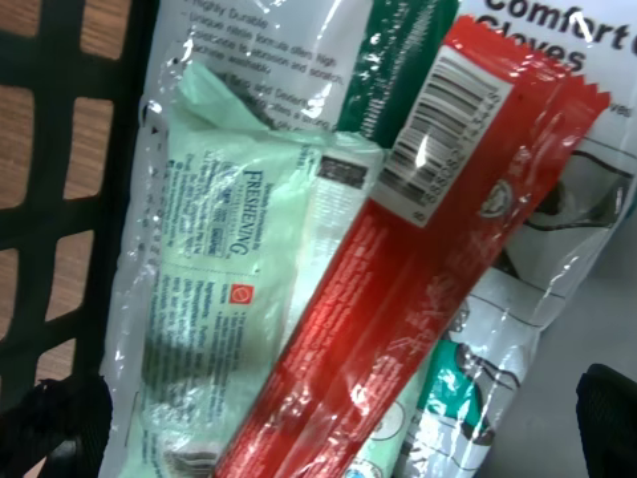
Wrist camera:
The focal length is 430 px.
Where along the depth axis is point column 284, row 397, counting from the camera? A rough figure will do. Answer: 10 centimeters.
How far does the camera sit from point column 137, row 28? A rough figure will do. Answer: 11 centimeters.
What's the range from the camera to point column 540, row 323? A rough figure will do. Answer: 10 centimeters.
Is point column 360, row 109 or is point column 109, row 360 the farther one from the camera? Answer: Point column 109, row 360.
